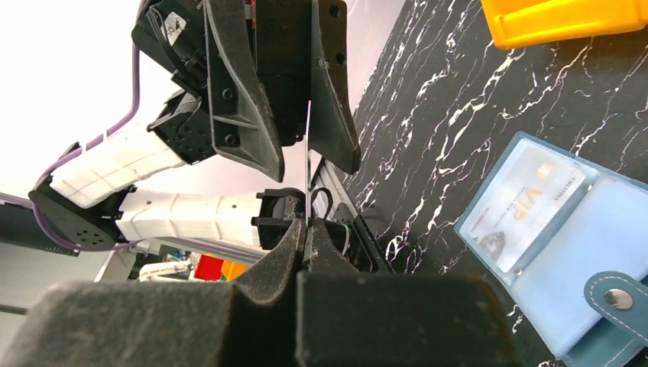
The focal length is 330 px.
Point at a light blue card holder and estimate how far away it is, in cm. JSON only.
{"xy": [552, 225], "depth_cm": 21.8}
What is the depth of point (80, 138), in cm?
64.7
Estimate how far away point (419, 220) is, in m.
0.375
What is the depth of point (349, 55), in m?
0.689
